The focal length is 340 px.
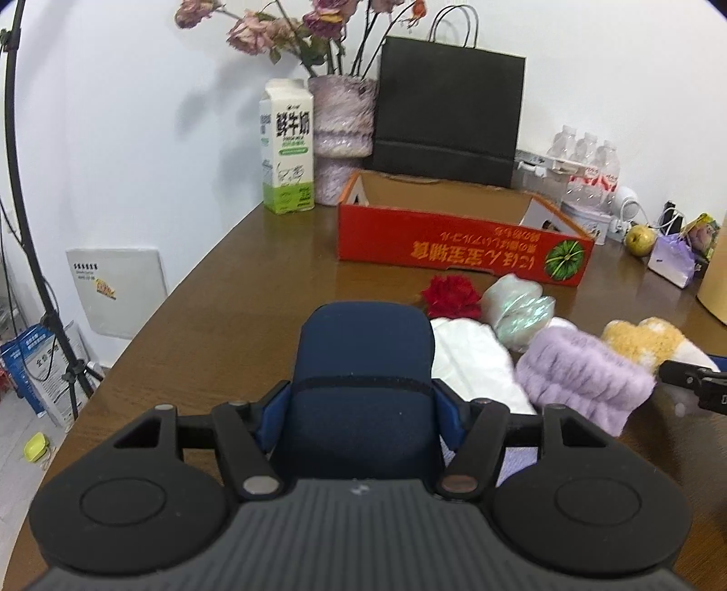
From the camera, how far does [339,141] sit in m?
0.527

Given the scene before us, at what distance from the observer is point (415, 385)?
0.434 feet

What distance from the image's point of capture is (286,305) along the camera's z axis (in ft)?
1.051

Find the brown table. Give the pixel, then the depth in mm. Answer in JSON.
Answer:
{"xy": [255, 291], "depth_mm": 339}

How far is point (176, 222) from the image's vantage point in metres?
0.747

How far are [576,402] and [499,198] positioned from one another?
17.97 inches

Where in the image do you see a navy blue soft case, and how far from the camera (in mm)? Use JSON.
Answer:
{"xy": [364, 346], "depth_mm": 152}

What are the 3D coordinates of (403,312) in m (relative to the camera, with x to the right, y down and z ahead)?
(0.021, 0.005, 0.174)

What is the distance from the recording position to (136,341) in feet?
0.841

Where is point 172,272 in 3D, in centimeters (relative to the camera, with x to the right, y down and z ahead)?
(-51.4, -8.1, 82.3)

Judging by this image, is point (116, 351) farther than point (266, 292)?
Yes

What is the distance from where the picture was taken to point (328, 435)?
0.117 metres

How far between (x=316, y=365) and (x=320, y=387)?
0.046 feet

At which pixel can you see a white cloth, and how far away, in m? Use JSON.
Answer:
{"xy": [473, 364], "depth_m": 0.222}

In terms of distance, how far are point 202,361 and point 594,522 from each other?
0.867 feet

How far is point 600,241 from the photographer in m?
0.573

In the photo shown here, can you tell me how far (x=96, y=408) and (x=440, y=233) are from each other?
376 mm

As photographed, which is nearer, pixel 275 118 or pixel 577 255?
pixel 577 255

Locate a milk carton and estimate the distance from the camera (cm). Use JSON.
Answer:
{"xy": [287, 150], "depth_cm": 50.5}

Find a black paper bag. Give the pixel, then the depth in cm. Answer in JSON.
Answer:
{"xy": [448, 114], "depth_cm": 50.7}

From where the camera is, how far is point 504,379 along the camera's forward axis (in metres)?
0.217

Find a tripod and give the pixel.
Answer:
(25, 234)

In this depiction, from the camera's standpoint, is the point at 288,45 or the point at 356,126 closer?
the point at 288,45
